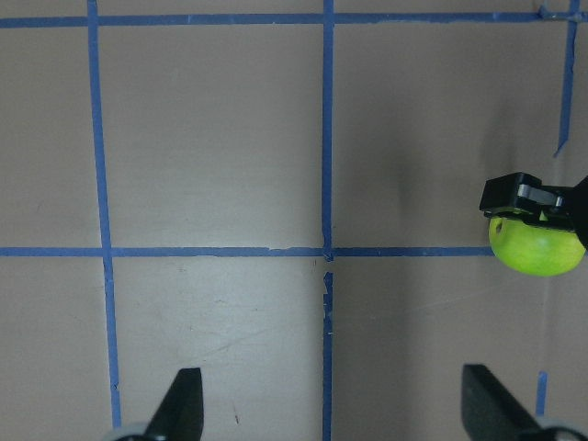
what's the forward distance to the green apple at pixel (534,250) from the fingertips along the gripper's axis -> ~0.242 metres
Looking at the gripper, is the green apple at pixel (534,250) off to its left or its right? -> right
